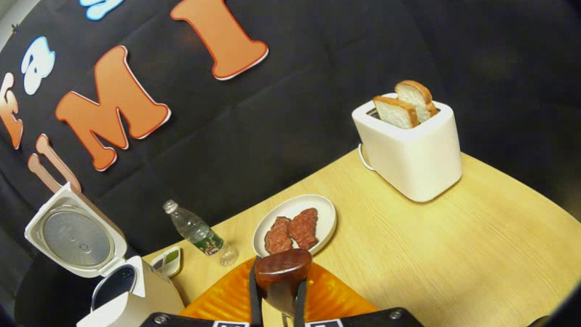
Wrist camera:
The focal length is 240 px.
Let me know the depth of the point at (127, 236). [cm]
Depth: 73.2 cm.
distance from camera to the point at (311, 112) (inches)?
Approximately 25.4 in.
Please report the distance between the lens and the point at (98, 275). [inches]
Its depth is about 14.5 in.
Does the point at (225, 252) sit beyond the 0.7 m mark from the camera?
No
